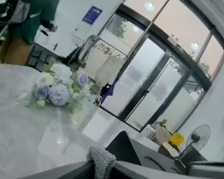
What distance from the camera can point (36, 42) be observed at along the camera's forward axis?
86.08 inches

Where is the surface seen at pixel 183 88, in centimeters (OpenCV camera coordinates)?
(206.7, -9.2, 283.1)

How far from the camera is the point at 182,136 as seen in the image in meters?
2.544

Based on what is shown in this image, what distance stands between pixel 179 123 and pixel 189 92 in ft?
3.200

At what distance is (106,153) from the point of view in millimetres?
85

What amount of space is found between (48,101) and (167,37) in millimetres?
3187

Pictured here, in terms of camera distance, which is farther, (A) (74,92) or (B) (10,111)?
(A) (74,92)

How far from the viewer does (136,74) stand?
2.759 metres

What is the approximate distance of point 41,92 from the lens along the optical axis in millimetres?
237

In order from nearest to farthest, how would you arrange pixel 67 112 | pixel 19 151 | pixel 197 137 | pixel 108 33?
pixel 19 151 → pixel 67 112 → pixel 197 137 → pixel 108 33

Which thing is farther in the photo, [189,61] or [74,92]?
[189,61]

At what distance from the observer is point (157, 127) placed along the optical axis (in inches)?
96.29

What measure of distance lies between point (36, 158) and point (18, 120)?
0.086 metres

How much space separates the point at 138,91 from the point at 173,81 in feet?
3.467

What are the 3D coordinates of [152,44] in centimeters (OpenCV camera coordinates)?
(104.3, -117.0, 268.9)

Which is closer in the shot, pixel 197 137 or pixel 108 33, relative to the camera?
pixel 197 137

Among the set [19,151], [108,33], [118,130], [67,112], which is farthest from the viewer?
[108,33]

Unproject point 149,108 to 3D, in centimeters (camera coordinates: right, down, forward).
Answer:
(104.1, 49.0, 284.8)

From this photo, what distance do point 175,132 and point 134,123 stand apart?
4.685 ft

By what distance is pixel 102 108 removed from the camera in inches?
111.59

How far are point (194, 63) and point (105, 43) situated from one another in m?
2.507

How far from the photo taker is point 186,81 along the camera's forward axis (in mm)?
2761

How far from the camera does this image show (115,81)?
2.479 metres
